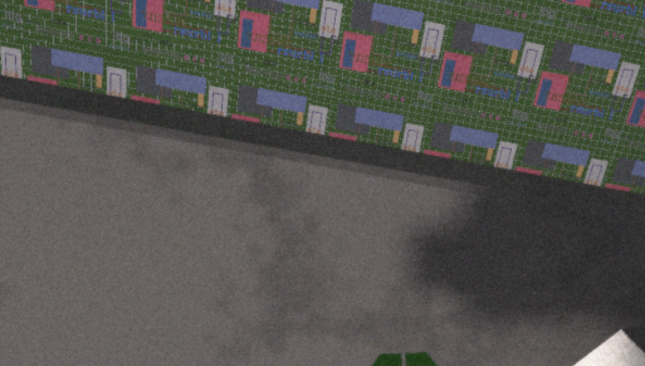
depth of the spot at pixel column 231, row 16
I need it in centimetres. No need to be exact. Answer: 81 centimetres.
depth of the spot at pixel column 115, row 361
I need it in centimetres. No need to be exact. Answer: 15 centimetres.
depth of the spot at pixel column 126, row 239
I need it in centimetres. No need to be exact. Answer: 14 centimetres.
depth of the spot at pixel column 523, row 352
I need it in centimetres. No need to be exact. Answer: 14 centimetres.
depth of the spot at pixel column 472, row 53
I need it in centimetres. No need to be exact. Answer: 78 centimetres.
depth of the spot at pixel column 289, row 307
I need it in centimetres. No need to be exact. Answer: 14 centimetres.
